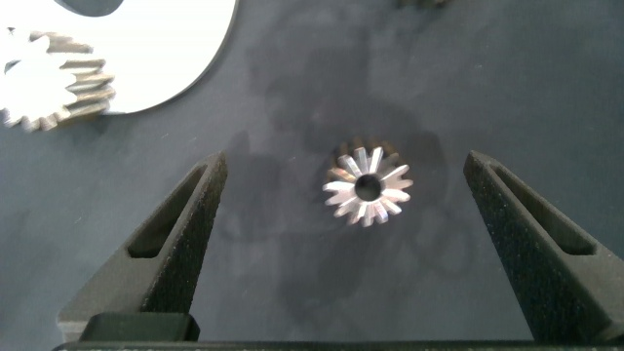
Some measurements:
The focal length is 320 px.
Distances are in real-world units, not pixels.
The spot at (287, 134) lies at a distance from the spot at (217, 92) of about 4.2 centimeters.
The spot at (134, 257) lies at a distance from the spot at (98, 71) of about 11.6 centimeters.
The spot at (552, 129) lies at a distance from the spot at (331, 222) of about 13.1 centimeters.
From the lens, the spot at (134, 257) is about 7.9 centimeters away.
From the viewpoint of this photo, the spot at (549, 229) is 8.8 centimeters away.
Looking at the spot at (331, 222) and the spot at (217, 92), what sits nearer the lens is the spot at (217, 92).
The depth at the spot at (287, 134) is 17.2 centimeters.
